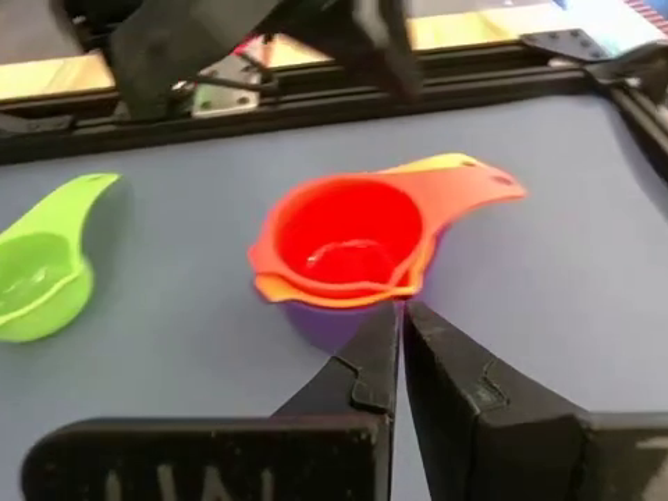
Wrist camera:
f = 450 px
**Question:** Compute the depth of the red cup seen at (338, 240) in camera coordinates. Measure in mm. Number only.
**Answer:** 247

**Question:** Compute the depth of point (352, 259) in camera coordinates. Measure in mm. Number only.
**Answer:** 244

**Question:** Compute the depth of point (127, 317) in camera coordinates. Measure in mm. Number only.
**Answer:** 269

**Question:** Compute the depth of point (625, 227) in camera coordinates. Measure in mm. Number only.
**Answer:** 269

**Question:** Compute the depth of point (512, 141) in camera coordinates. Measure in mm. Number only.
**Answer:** 333

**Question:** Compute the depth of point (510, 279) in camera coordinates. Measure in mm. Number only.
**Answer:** 255

